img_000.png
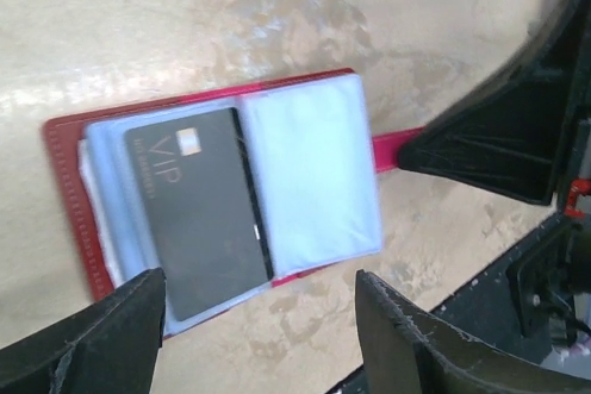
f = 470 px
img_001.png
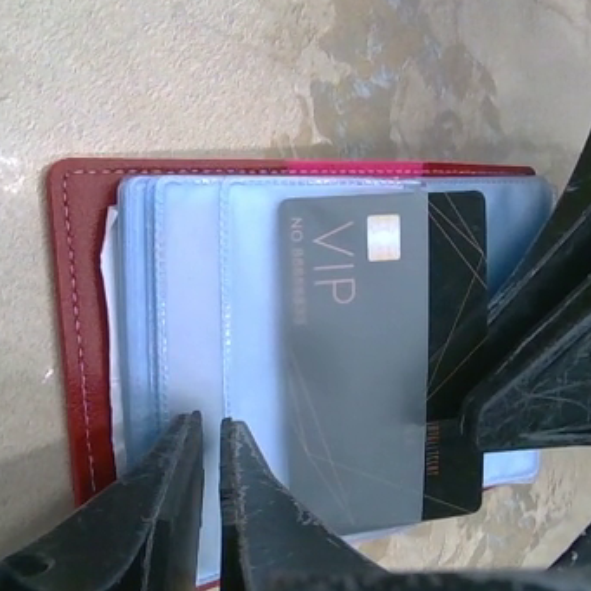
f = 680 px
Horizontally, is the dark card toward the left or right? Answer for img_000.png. left
